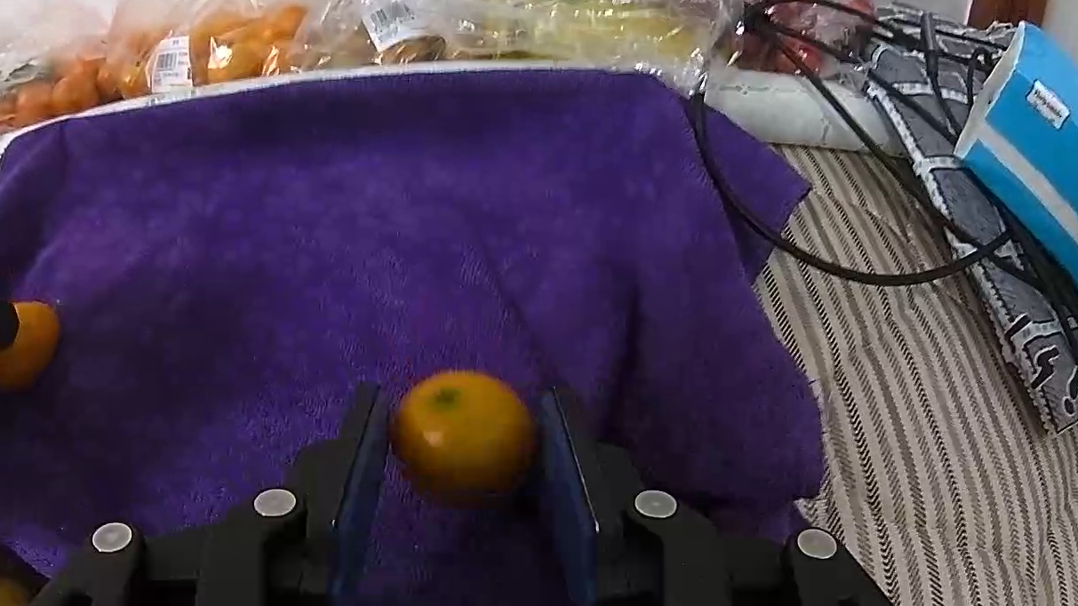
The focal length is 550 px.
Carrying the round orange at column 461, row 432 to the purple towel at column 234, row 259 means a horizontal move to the left in the frame.
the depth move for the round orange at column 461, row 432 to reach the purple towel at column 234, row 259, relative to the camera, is farther
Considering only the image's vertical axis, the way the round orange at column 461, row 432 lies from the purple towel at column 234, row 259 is down.
